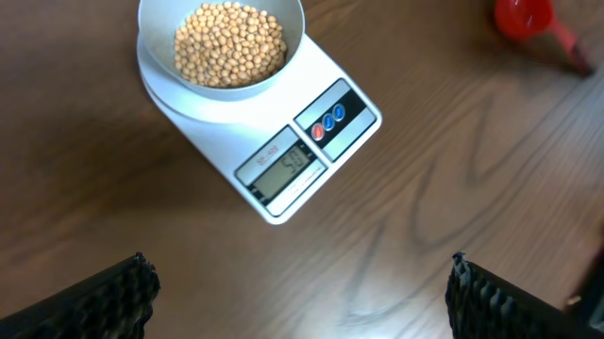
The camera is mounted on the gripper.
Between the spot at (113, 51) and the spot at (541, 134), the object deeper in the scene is the spot at (541, 134).
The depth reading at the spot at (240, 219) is 275 mm.
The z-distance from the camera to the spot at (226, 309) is 257 mm.
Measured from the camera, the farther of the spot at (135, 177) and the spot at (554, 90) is the spot at (554, 90).
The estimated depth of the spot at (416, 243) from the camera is 297 mm.
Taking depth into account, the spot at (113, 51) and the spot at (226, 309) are 261 mm apart.
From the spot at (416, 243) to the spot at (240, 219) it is 170 mm.
